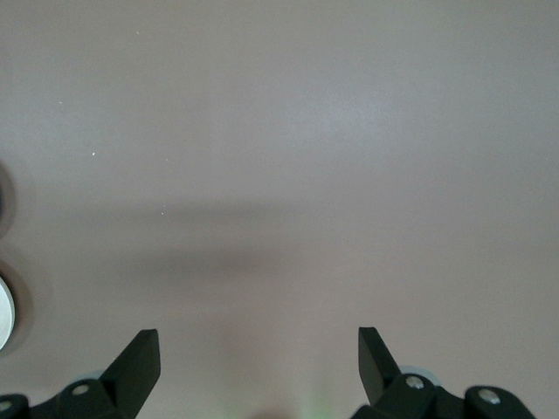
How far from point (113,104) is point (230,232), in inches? 12.0 inches.
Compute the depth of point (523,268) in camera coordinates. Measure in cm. 61.7 centimetres.
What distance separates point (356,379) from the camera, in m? 0.668 metres.
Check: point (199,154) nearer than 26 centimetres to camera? No.
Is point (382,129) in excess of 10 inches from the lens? Yes.
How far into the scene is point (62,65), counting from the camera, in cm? 57.6 centimetres.
